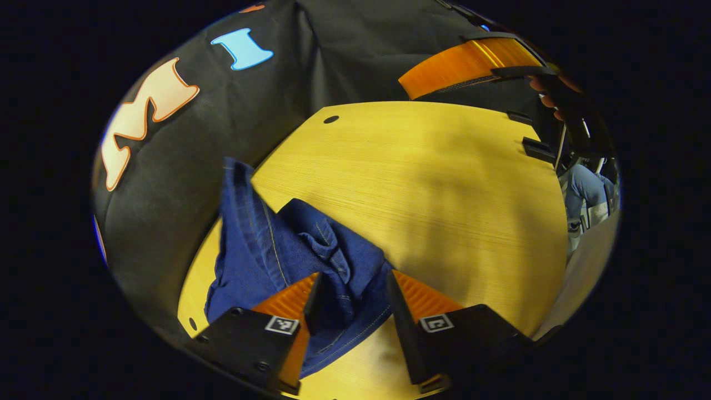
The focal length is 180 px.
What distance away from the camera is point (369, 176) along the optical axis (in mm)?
306

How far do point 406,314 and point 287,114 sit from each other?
0.626 m

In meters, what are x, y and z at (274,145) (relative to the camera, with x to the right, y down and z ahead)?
(-0.263, -0.215, 0.508)

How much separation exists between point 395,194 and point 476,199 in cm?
12.8

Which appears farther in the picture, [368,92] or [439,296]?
[368,92]

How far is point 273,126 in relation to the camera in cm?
46.7

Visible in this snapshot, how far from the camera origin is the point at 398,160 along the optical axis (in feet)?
1.027

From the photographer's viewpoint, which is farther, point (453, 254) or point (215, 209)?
point (215, 209)

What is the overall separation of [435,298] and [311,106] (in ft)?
2.281

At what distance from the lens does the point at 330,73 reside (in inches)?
20.31

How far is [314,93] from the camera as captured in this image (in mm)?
525

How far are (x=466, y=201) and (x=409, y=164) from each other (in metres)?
0.126

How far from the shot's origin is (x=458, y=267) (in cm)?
17.8

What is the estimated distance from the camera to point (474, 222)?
20.3 centimetres

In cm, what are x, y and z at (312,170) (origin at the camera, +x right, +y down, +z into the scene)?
(-8.9, -7.7, 35.6)

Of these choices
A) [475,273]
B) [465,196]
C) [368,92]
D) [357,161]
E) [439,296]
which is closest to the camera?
[439,296]

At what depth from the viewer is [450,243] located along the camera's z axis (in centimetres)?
20.0

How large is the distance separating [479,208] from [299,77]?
656 millimetres

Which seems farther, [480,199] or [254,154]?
[254,154]

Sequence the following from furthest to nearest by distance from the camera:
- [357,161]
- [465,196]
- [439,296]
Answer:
1. [357,161]
2. [465,196]
3. [439,296]

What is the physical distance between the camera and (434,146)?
31.0cm

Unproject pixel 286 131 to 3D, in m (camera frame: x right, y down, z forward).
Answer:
(-0.232, -0.275, 0.520)

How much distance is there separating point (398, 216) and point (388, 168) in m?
0.109
